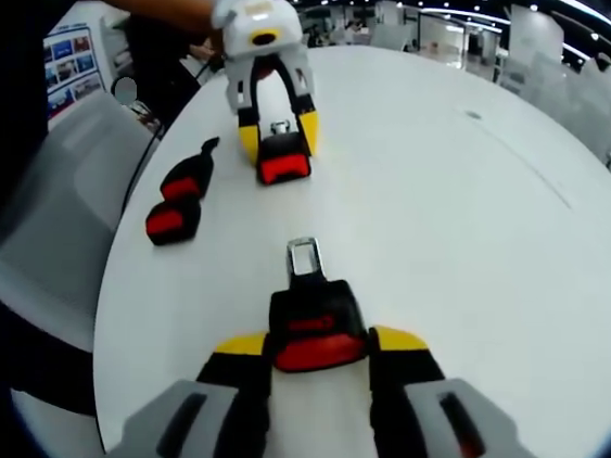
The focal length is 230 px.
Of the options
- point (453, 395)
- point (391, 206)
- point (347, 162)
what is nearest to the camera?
point (453, 395)

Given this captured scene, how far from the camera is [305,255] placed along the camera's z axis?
167 millimetres

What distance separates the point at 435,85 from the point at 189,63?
3.880 feet

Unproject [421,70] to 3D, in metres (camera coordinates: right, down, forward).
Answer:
(0.400, -0.559, 0.582)

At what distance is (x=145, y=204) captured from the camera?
0.819ft

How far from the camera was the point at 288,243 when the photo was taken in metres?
0.174

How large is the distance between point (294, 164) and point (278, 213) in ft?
0.160

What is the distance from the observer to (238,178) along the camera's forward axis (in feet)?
0.803

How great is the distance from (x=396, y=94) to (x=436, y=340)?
448mm

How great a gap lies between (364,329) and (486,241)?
13.6cm

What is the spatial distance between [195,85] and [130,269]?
1.131 meters

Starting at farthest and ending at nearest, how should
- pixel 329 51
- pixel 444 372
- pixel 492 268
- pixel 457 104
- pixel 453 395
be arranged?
pixel 329 51, pixel 457 104, pixel 492 268, pixel 444 372, pixel 453 395

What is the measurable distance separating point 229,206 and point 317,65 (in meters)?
0.743

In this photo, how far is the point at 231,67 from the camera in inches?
7.58

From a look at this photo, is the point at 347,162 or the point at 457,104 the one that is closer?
the point at 347,162

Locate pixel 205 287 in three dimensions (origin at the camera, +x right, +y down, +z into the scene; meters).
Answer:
(-0.077, 0.044, 0.160)

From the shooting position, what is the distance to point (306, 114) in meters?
0.224

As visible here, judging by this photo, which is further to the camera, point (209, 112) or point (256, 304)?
point (209, 112)

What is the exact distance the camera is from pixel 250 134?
0.225 meters

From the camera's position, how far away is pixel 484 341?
102 millimetres

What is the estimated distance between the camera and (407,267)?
5.85 inches

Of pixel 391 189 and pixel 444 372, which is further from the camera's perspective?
pixel 391 189

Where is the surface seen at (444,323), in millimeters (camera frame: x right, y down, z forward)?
(88, 61, 118)
